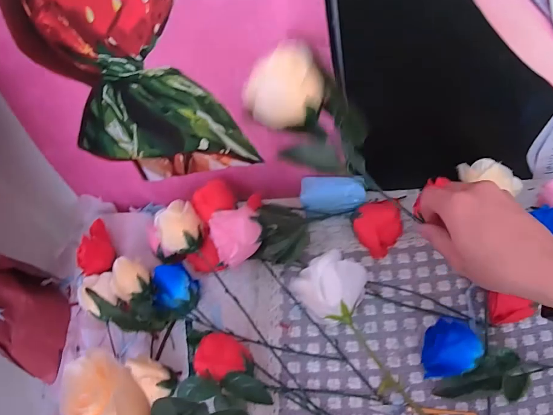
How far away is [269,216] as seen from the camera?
0.42m

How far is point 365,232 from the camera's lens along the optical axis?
0.39 m

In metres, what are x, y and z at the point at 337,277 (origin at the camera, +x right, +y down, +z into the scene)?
(0.056, 0.066, 0.347)

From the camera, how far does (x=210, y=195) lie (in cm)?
42.4

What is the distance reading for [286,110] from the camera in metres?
0.26

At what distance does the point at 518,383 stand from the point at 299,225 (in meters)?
0.28

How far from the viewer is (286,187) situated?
1.711 feet

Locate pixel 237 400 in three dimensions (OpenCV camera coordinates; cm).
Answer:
(-5.4, 19.1, 34.6)

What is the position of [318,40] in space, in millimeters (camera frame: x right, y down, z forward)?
(28, -142, 299)

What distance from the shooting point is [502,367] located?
28.0 centimetres

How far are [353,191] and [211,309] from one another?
8.57 inches

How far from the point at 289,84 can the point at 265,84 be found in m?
0.02

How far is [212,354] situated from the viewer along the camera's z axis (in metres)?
0.34

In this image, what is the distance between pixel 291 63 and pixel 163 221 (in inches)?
9.62

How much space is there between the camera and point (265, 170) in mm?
487

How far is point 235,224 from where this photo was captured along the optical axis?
37.6 centimetres
